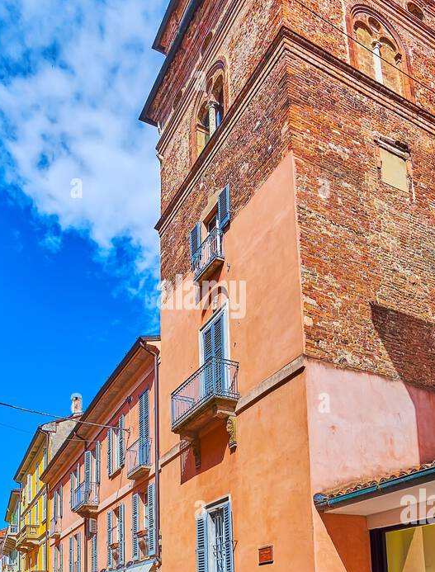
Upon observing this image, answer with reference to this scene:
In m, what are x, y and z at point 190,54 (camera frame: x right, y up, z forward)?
(-0.82, 6.84, 23.12)

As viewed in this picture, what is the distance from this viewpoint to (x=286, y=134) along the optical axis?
16018mm

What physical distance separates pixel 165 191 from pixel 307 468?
12.8m

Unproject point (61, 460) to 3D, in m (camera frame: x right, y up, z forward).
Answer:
(-8.01, -9.00, 38.56)

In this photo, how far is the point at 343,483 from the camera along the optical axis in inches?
534

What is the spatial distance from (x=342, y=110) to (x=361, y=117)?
652 millimetres

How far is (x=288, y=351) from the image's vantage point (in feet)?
48.3

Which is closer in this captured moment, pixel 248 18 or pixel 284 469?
pixel 284 469

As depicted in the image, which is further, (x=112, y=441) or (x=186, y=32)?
(x=112, y=441)

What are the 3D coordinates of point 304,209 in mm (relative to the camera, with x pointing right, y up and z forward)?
(1741, 1513, 15405)

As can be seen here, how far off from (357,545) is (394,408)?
2975 mm

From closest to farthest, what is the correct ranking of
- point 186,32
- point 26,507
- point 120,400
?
point 186,32, point 120,400, point 26,507

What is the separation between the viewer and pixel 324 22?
18.0 m

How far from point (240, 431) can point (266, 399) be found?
1.37 metres

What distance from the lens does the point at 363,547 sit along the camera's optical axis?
13.5 metres

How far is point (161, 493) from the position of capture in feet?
69.0

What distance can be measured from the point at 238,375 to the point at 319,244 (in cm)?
350

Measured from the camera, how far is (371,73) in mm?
18825

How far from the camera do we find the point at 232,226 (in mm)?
18249

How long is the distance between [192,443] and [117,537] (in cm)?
1001

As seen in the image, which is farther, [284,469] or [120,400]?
[120,400]

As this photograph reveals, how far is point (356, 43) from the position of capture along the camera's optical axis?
738 inches

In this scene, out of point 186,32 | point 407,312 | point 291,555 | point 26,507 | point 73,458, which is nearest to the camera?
point 291,555
